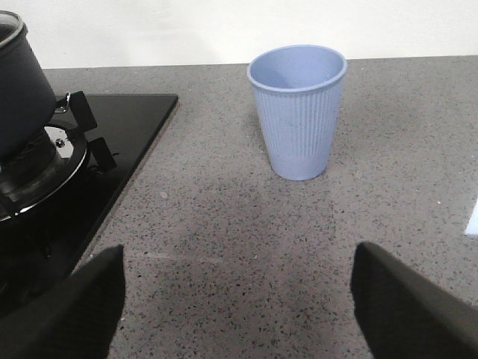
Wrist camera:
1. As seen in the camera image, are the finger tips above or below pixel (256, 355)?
In the camera image, the finger tips are above pixel (256, 355).
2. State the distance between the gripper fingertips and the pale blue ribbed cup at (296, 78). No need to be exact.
Measured at the fingertips, my distance to the pale blue ribbed cup is 10 inches.
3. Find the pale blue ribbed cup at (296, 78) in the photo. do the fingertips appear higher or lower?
The fingertips are lower in the photo.
